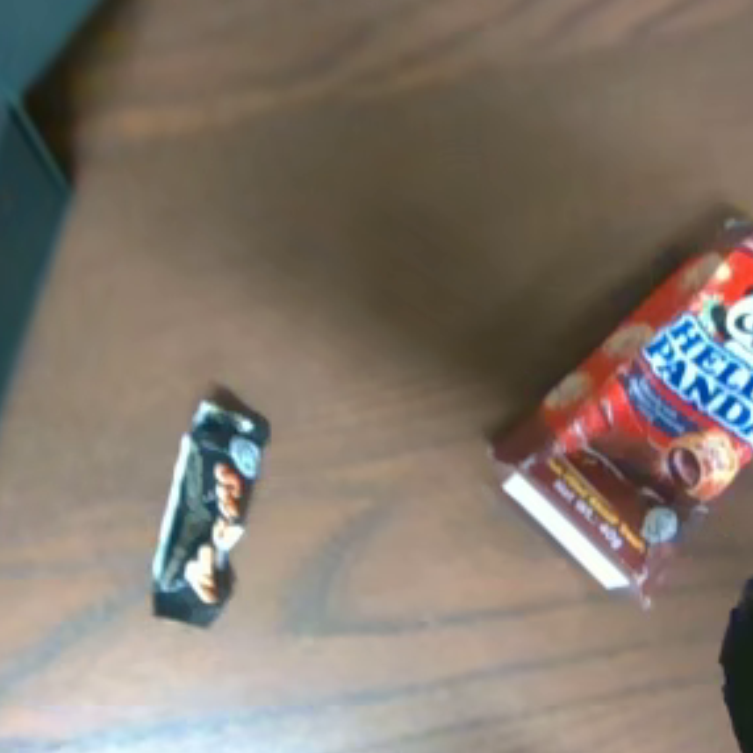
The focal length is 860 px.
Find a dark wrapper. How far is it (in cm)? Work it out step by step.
Location: (217, 469)
Opposite edges: (170, 501), (244, 519)
Apparent size = √((244 − 170)² + (519 − 501)²) = 76 px
True size ≈ 3.1 cm
Depth = focal length × true size ÷ apparent size = 860 × 3.1 ÷ 76 = 35.1 cm
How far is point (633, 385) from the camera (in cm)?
31.5
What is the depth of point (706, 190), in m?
0.381
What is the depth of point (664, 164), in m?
0.385
